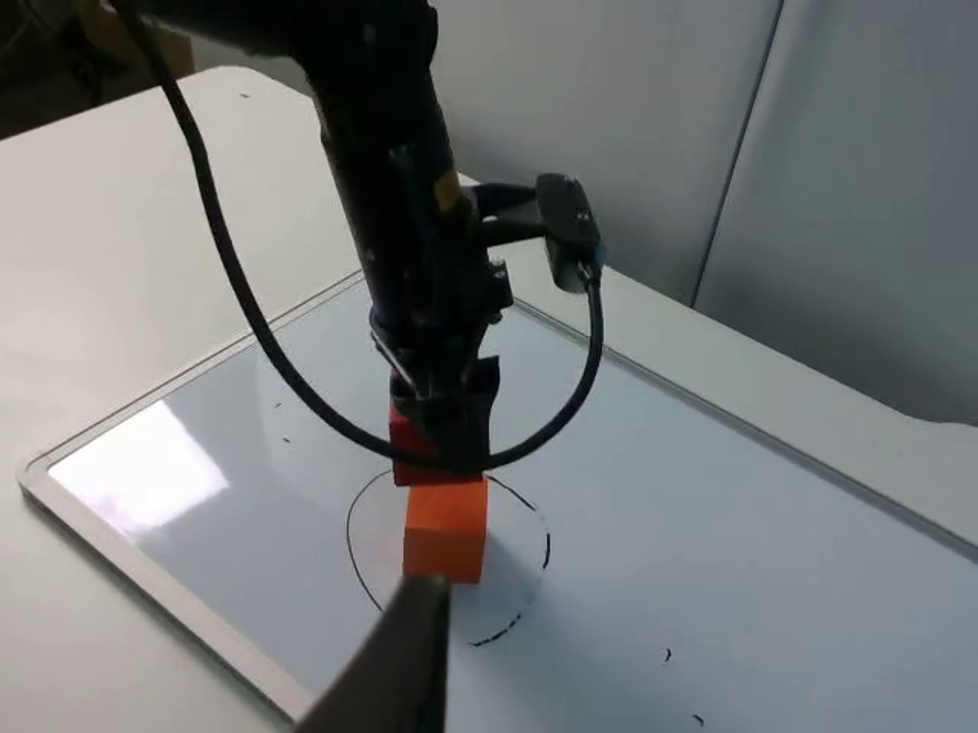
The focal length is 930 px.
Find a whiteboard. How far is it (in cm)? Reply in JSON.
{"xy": [725, 587], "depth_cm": 60.5}
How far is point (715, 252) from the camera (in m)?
0.869
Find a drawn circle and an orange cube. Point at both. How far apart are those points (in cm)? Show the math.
Drawn circle: pixel (486, 610), depth ≈ 57.2 cm
Orange cube: pixel (446, 512), depth ≈ 54.8 cm
Difference across the image ≈ 6.7 cm
Depth difference = 57.2 − 54.8 = 2.4 cm
Total distance = √(difference across the image² + depth difference²) = √(6.7² + 2.4²) = 7.1 cm
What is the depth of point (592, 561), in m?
0.607
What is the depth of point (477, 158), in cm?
100.3
